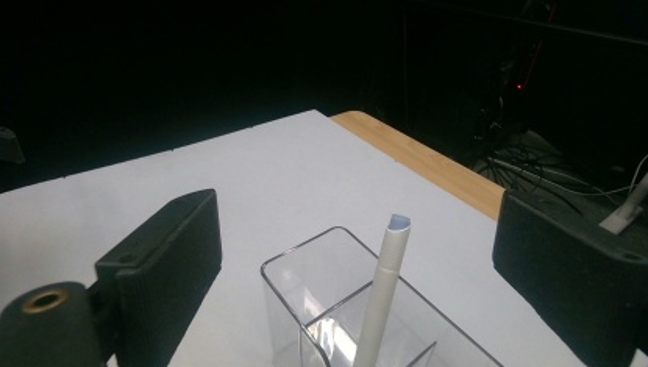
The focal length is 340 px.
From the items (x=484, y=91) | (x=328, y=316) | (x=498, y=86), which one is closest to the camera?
(x=328, y=316)

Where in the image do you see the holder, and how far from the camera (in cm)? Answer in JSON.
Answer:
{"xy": [292, 281], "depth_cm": 20.3}

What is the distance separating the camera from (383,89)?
1311mm

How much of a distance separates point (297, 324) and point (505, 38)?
5.083 ft

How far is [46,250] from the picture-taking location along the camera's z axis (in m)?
0.321

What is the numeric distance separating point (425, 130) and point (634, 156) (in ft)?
2.888

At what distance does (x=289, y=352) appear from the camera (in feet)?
0.669

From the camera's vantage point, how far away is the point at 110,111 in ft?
1.855

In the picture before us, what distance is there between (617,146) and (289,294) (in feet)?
5.942

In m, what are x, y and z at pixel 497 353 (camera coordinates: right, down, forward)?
(0.134, 0.132, 0.262)

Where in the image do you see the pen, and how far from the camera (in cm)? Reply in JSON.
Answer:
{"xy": [384, 285], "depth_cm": 18.1}

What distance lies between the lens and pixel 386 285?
180mm

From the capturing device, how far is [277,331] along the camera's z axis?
21.0 cm

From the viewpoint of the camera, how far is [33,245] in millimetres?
325

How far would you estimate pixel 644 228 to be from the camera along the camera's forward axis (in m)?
1.450

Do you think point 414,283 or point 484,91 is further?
point 484,91

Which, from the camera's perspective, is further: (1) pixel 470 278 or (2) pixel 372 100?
(2) pixel 372 100

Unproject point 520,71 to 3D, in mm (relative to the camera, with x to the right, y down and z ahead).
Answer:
(1019, -583, 1756)

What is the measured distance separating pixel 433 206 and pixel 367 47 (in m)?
0.841
